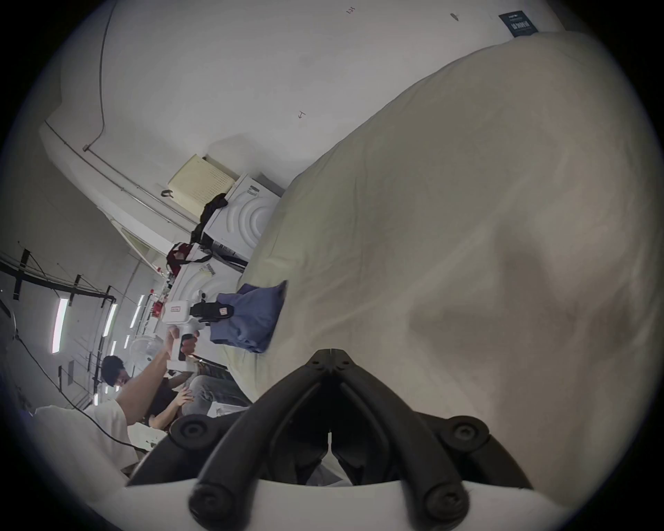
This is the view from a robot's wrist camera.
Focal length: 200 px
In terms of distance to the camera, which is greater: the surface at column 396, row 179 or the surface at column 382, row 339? surface at column 396, row 179
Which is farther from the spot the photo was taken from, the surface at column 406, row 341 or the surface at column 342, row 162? surface at column 342, row 162
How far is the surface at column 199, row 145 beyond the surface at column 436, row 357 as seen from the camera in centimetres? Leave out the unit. 104.1
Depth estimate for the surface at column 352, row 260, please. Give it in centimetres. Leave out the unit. 29.5
